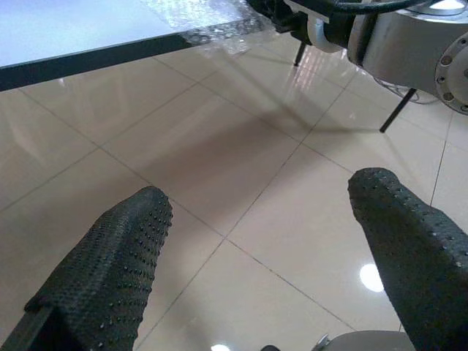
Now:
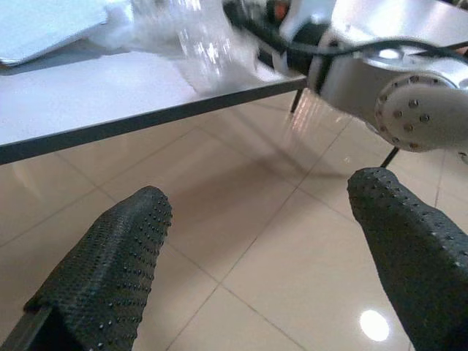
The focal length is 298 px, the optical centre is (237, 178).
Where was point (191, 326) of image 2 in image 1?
[199, 278]
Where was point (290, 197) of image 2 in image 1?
[294, 153]
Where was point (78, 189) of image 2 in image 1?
[80, 150]
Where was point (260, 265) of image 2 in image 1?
[264, 220]
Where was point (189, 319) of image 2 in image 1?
[197, 271]
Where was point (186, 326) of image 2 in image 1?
[193, 278]
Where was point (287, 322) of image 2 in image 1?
[291, 272]
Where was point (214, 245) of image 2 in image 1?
[218, 201]
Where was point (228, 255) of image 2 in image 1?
[232, 211]
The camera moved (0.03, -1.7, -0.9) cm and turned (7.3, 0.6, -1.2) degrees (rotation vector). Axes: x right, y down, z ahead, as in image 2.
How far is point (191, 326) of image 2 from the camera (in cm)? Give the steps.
In image 1: (199, 278)
Lens distortion: small
With the camera's turn undone = (199, 278) rotated by (-7.3, -0.6, 1.2) degrees = (191, 322)
Parallax in y = 322 - 326 = -4 px, too small to triangulate
Depth ≈ 77.3 cm
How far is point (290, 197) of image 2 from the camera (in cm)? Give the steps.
In image 1: (294, 153)
Lens distortion: small
With the camera's turn undone = (294, 153) rotated by (-7.3, -0.6, 1.2) degrees = (291, 192)
Parallax in y = 192 - 197 = -5 px, too small to triangulate
Depth ≈ 108.9 cm
